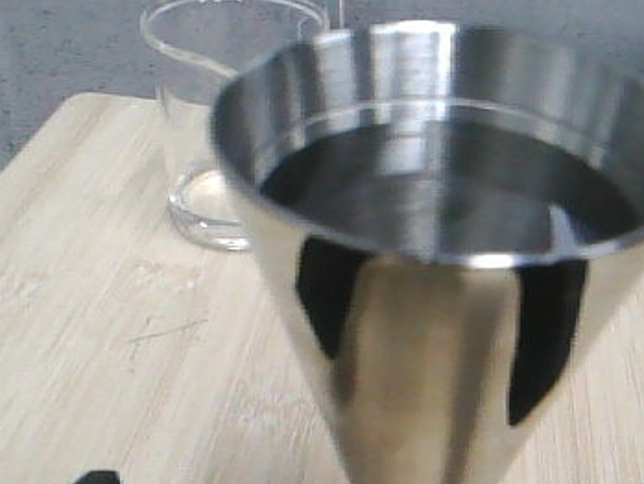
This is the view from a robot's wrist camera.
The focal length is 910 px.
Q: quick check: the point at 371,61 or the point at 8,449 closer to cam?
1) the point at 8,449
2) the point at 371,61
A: 2
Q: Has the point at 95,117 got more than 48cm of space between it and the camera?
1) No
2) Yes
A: 1
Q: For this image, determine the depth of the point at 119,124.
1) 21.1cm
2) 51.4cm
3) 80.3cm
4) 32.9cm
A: 4
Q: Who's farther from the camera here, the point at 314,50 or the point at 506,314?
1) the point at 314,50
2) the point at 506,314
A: 1
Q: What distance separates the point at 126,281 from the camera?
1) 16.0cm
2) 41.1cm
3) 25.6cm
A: 3
